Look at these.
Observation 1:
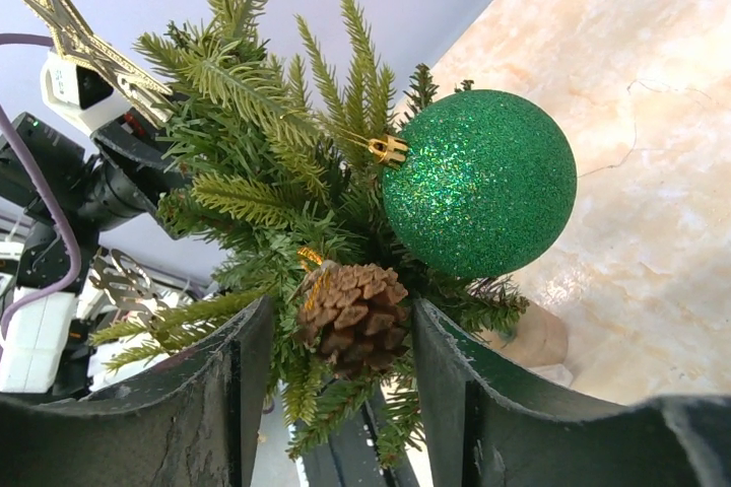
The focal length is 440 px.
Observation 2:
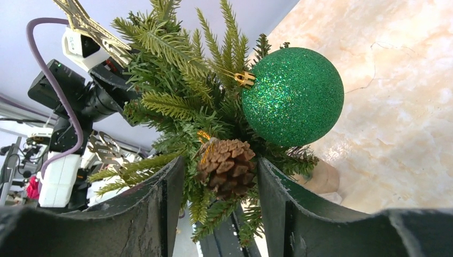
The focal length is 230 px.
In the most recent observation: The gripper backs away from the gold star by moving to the right.
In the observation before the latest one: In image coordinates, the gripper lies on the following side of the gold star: right.
